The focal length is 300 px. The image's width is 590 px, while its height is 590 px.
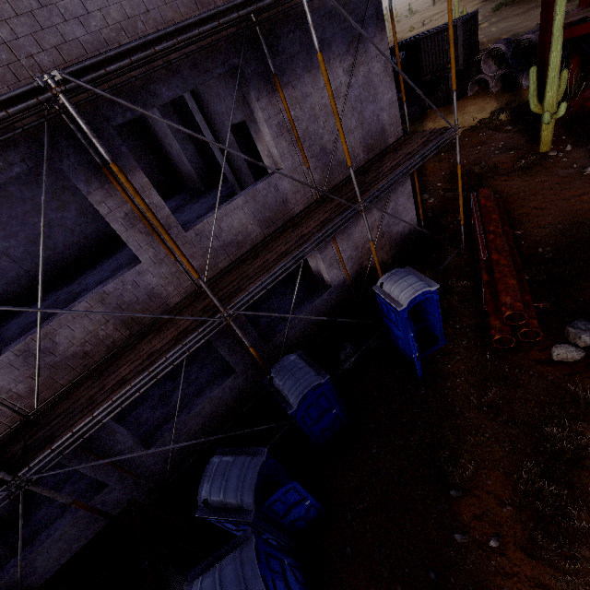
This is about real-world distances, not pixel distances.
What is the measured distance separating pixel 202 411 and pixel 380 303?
5752mm

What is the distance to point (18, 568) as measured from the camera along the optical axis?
645cm

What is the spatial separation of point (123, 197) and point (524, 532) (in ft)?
30.8

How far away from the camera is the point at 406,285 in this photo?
7113mm

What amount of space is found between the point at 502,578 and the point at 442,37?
89.6 ft

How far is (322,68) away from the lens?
17.4 ft

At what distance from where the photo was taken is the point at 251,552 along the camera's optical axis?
14.3 feet

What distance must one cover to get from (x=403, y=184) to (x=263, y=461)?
30.8ft

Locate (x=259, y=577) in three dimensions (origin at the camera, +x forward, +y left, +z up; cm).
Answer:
(411, 49, -394)

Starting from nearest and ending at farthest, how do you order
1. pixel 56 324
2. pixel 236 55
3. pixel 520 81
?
pixel 56 324 < pixel 236 55 < pixel 520 81

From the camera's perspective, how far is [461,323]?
28.2ft

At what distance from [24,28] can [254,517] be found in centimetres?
835

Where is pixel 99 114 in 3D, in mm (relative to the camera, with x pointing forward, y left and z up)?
(5066, 3364, 3095)

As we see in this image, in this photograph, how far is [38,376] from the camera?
18.2 ft

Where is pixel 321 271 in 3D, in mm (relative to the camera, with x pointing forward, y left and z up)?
(9586, -854, 764)

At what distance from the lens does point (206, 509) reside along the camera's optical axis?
523 cm

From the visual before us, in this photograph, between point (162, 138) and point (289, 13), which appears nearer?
point (289, 13)

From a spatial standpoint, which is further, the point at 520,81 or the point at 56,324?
the point at 520,81

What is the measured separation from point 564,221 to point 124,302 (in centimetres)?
1345

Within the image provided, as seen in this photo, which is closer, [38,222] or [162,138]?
[38,222]

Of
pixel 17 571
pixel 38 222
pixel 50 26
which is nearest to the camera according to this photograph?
pixel 50 26

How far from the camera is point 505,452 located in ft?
19.7

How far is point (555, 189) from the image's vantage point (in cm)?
1131
